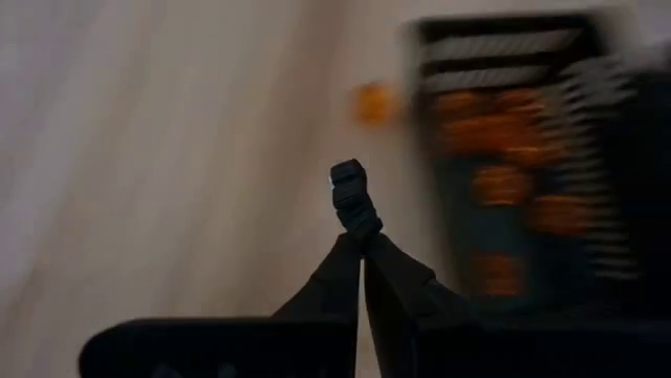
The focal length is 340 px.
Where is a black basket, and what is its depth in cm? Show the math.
Location: (485, 56)
Endpoints: (435, 173), (606, 161)
Apparent span = √((606 - 435)² + (173 - 161)²) = 171 px
True span ≈ 9.3 cm
Distance from the camera = focal length × true span / apparent span = 340 × 9.3 / 171 = 18.5 cm
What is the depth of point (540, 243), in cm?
18.5
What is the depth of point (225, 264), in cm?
16.5
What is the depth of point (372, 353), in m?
0.163
